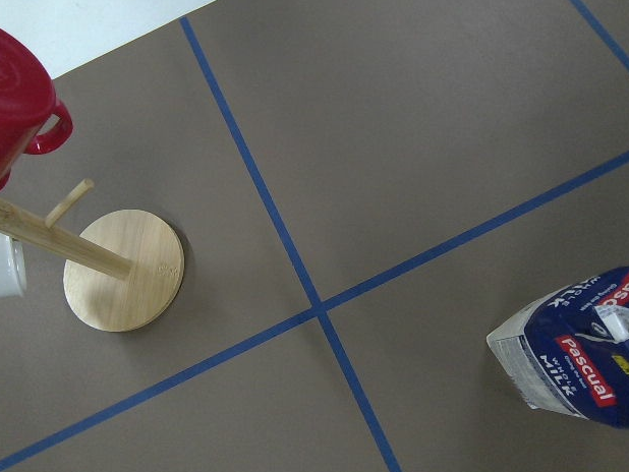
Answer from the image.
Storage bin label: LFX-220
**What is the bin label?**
LFX-220

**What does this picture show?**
A grey-brown surface marked with blue lines holds a wooden stand with red and white mugs on the left and a blue and white carton on the right.

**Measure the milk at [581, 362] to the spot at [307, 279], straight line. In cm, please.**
Somewhere around 25.2cm.

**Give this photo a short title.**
Mug stand and carton on a taped surface

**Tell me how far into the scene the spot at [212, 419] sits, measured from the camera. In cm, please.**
The depth is 44.3cm.

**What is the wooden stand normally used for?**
It is used for hanging and storing mugs.

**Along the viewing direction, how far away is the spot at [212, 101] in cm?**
That's 54.3cm.

